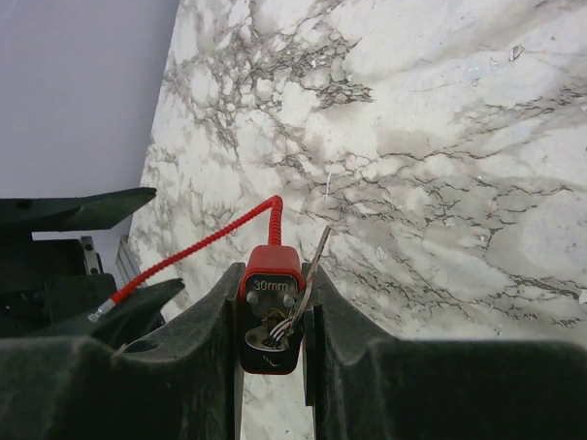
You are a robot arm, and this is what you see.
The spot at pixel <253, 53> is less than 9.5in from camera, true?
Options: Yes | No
No
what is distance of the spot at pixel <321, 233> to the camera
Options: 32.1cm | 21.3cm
32.1cm
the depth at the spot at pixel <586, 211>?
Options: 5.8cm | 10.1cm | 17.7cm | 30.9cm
17.7cm
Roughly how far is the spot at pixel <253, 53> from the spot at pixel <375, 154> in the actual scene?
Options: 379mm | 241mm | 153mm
241mm
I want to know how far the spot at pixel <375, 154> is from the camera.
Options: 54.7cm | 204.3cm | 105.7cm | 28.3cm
28.3cm
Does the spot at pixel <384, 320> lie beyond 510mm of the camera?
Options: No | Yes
No
